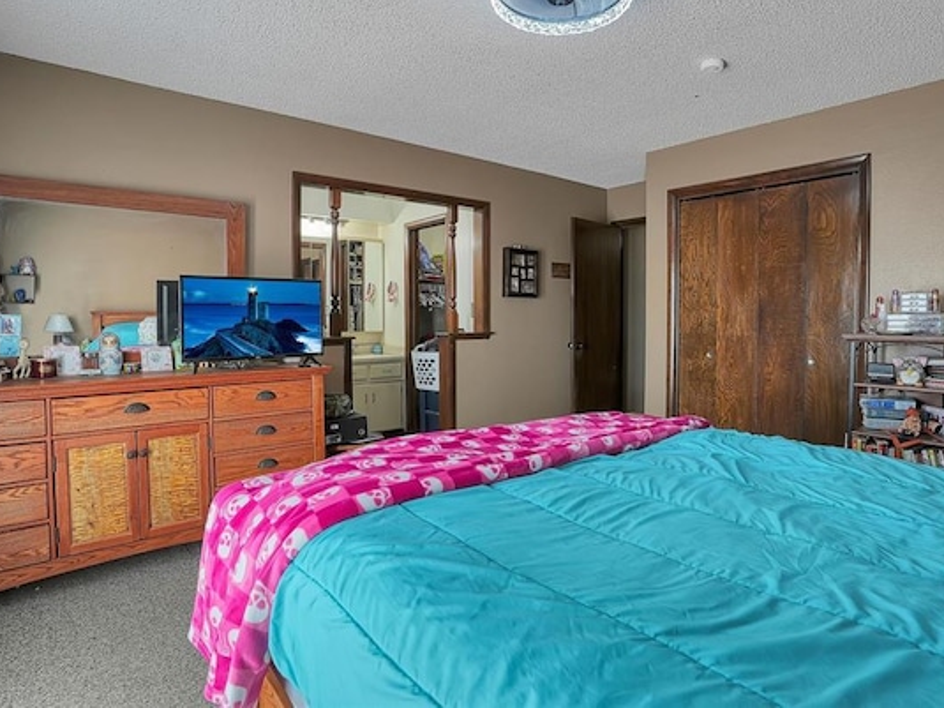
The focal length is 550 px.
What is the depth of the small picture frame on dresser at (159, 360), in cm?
287.9
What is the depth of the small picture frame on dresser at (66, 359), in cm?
267.8
